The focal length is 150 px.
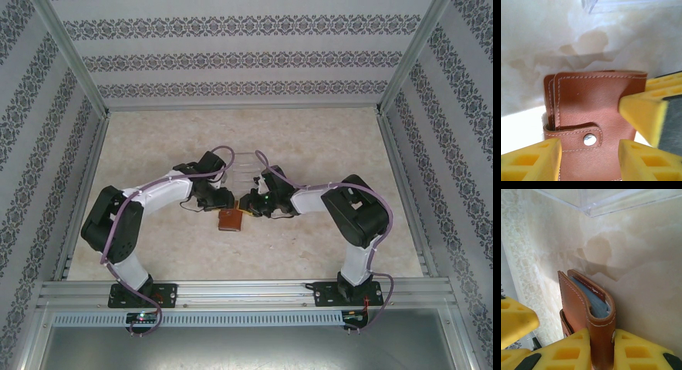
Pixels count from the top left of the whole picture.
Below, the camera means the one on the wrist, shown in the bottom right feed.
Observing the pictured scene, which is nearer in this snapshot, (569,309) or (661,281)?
(661,281)

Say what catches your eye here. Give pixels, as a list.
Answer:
- clear plastic stand (605, 204)

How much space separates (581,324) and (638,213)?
72 mm

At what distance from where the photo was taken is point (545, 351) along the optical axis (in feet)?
0.219

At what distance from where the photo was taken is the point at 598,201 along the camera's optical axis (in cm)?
8.3

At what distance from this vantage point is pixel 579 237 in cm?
10.9

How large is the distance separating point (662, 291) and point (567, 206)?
0.091 meters

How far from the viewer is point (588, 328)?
0.247 ft

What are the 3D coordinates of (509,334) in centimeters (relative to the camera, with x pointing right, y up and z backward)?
(-6.8, -4.6, -12.7)

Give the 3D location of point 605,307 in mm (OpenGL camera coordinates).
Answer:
(8, -16, -83)

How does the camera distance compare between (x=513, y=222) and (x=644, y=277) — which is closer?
(x=644, y=277)

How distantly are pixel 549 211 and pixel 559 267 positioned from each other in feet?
0.177

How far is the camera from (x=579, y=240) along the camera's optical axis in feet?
0.362

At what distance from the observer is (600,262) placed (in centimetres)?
9.7

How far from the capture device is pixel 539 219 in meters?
0.168

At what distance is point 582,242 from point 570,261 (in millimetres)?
29

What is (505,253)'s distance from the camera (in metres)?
0.504

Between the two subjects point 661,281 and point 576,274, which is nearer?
point 661,281
